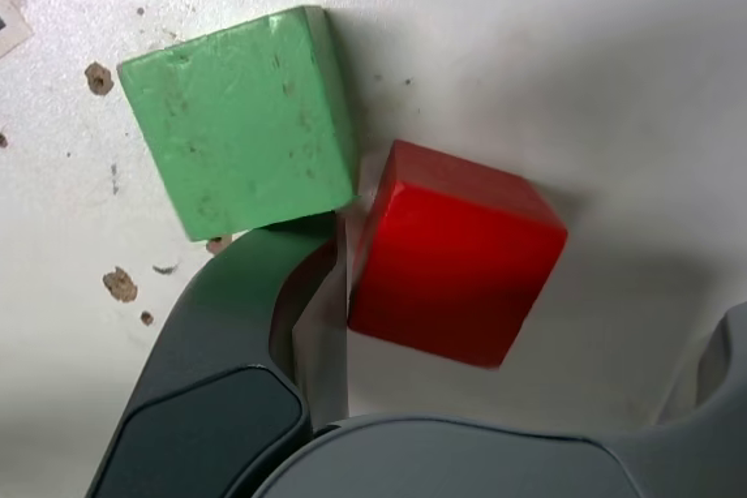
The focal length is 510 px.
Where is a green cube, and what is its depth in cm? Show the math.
Pixel: (241, 123)
Endpoints: (219, 31), (273, 223)
Size in pixels = sqrt((273 - 219)**2 + (223 - 31)**2) = 199 px
Physical size ~ 3.9 cm
Distance from the camera = focal length * physical size / size in pixels = 510 * 3.9 / 199 = 10.0 cm
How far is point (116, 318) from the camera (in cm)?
18.1
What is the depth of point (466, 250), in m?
0.111
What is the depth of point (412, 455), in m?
0.060
